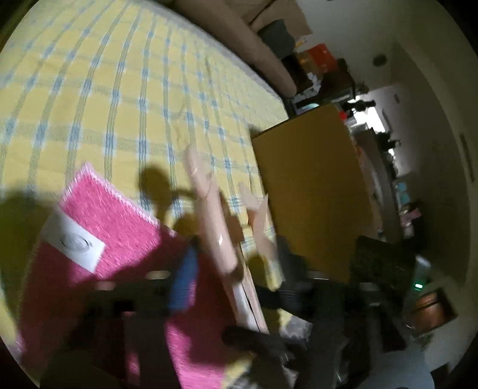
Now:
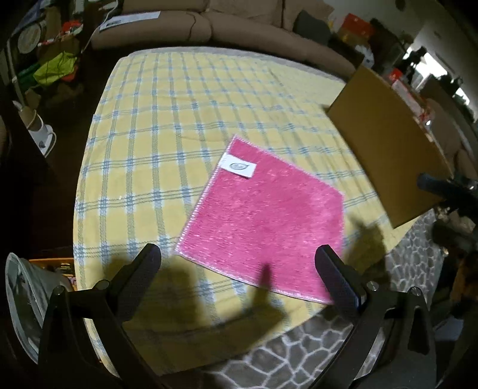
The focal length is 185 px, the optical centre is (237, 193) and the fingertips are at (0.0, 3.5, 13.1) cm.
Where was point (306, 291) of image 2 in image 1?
out of view
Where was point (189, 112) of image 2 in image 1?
[44, 95]
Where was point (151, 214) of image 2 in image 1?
out of view
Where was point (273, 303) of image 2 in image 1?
out of view
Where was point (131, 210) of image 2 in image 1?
out of view
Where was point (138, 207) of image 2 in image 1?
out of view
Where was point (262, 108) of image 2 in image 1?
[162, 111]
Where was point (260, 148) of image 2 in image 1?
[124, 198]
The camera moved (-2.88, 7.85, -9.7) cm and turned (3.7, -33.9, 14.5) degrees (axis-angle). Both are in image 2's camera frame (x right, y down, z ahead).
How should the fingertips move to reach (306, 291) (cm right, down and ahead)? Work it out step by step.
Same point in image 1: out of view, so can't triangulate
Depth by eye ≈ 15.9 cm
Right of the camera ≈ 7.0 cm
Down from the camera ≈ 10.0 cm
From the fingertips = (right, down, depth) - fingertips = (7.0, 10.0, 15.9) - (0.0, 3.5, 13.1) = (7.0, 6.5, 2.8) cm
Would closing now pinch that exact spot? no
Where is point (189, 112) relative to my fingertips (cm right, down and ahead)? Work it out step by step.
Same point in image 1: (44, 95)
Lens distortion: noticeable, but triangulation still works here
With the camera's turn undone = (44, 95) rotated by (-3.7, 33.9, -14.5) degrees = (188, 160)
Parallax in y = 160 - 112 = 48 px
Pixels from centre = 160 - 193 = -33 px
Depth = (focal length · move down - pixels from centre · move ahead) / parallax = (185 · 7.85 - (-33) · (-9.7)) / 48 = (1452.25 - 320.1) / 48 = 1132.15 / 48 = 23.6 cm
Right of the camera ≈ -6.7 cm
Down from the camera ≈ -11.4 cm
From the fingertips = (right, down, depth) - fingertips = (-6.7, -11.4, 23.6) - (0.0, 3.5, 13.1) = (-6.7, -14.9, 10.5) cm
Would closing now pinch that exact spot? no
